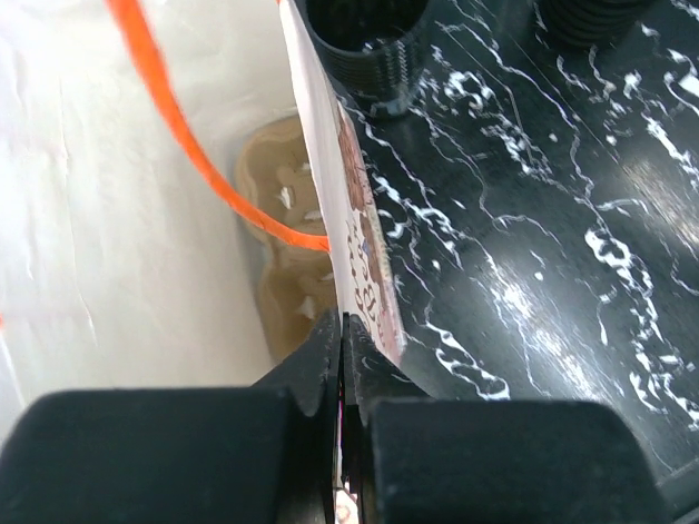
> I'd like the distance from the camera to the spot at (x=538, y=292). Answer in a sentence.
Along the camera's viewing axis, the spot at (x=538, y=292) is 38.3 cm out.
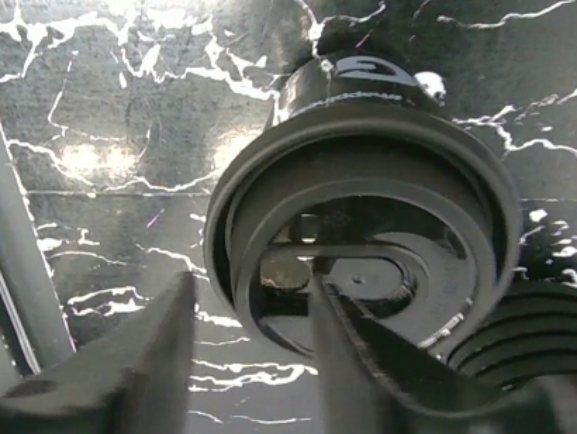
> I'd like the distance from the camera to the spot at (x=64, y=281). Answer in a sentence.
Along the camera's viewing axis, the spot at (x=64, y=281) is 30.8 cm out.
